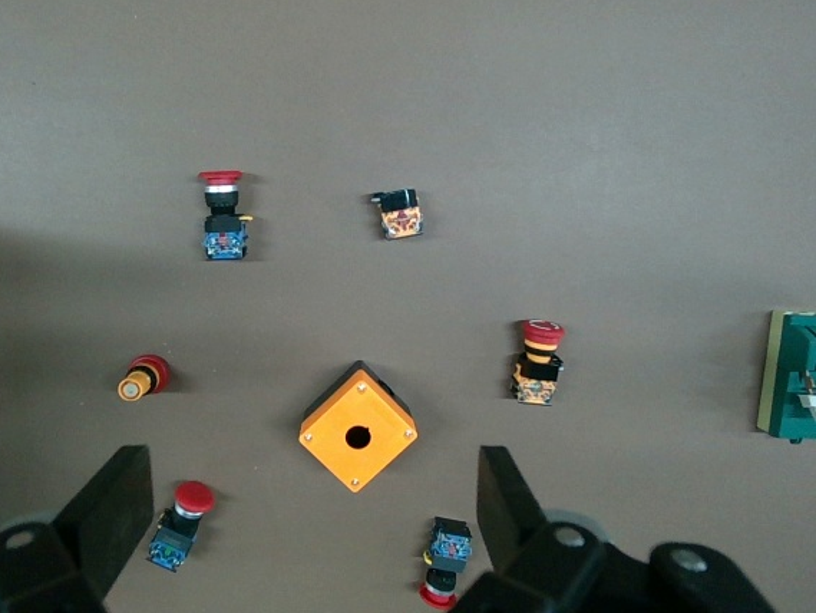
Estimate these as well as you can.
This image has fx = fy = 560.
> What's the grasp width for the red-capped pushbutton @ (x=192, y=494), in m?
~0.036 m.
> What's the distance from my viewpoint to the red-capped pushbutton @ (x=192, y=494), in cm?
~52.8 cm.
